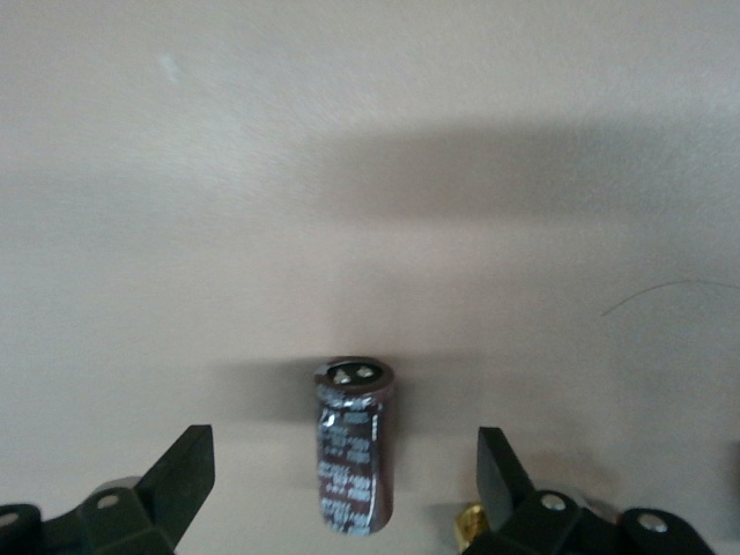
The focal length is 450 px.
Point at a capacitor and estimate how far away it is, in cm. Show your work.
Pixel: (352, 443)
Edge pixels: (317, 446), (392, 446)
Apparent span = 392 - 317 = 75 px
True span: about 2.7 cm
Distance = focal length * true span / apparent span = 450 * 2.7 / 75 = 16.2 cm
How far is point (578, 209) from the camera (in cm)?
15.6
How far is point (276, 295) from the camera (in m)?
0.175
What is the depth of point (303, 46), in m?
0.152
